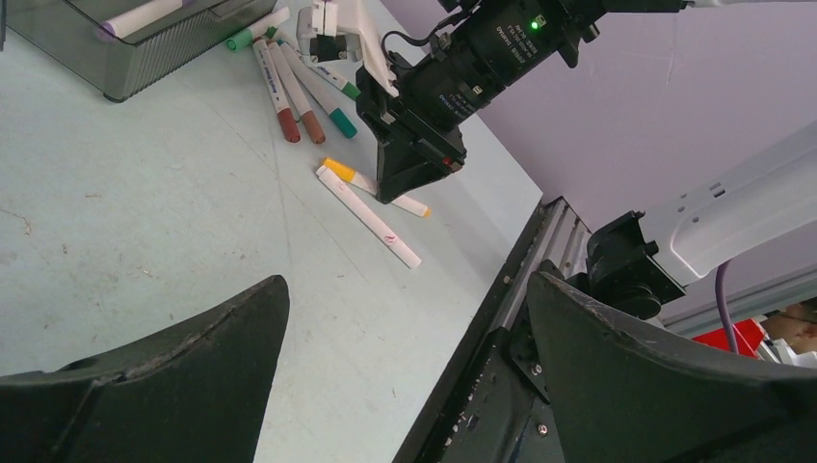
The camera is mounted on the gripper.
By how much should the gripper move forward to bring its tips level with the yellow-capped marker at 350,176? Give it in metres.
About 0.202m.

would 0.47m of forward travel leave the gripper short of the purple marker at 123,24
No.

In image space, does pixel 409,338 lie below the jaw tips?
Yes.

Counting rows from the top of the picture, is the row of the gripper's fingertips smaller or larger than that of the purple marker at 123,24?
Larger.

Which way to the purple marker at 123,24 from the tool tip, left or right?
Left.

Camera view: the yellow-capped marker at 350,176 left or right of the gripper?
Left.

